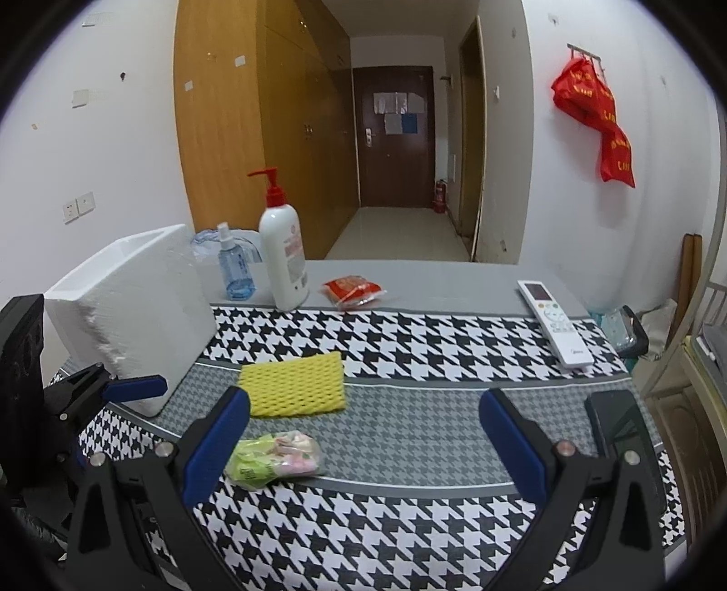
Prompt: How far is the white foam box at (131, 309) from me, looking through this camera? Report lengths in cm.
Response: The white foam box at (131, 309) sits about 20.7 cm away.

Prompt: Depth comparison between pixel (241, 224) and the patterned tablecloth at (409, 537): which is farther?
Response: That would be pixel (241, 224).

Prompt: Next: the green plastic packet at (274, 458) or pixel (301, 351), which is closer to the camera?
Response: The green plastic packet at (274, 458) is closest.

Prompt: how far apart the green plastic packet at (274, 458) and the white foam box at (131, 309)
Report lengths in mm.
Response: The distance is about 201 mm.

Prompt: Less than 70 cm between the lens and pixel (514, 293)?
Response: yes

